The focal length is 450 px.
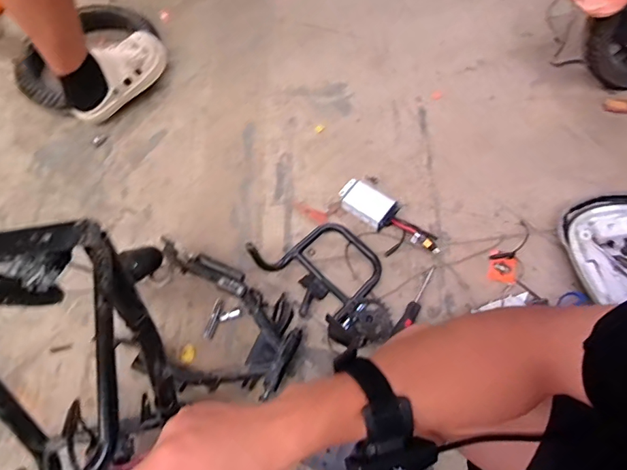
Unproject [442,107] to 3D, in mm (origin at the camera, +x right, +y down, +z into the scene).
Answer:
(320, -316, 1111)

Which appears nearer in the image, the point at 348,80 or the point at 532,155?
the point at 532,155

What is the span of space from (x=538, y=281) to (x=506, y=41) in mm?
724

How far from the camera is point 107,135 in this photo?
110.2cm

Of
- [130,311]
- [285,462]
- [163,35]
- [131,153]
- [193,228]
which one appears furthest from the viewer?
[163,35]

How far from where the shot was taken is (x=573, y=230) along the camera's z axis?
3.044ft

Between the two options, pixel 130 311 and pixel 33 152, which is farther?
pixel 33 152

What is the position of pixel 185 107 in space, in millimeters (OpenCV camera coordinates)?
(-321, -319, 1133)

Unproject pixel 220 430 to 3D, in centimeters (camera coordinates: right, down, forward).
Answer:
(-6.5, 13.6, 31.4)

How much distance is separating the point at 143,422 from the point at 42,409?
0.807 feet

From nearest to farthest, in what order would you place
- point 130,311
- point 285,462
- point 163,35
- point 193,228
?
point 285,462, point 130,311, point 193,228, point 163,35

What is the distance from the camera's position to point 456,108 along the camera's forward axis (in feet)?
3.656

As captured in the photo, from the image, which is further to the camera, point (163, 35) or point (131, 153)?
point (163, 35)

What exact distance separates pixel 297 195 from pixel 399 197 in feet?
0.755

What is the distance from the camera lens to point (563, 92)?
1117 mm

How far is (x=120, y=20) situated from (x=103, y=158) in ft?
1.421

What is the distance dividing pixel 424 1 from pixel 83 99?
3.098ft

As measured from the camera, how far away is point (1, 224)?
3.309 feet

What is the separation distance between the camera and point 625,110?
1.106 meters

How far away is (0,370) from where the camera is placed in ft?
2.813

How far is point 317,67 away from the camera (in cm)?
119.2

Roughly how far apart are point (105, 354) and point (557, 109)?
3.679 ft

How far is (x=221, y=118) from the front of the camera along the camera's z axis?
3.696 feet
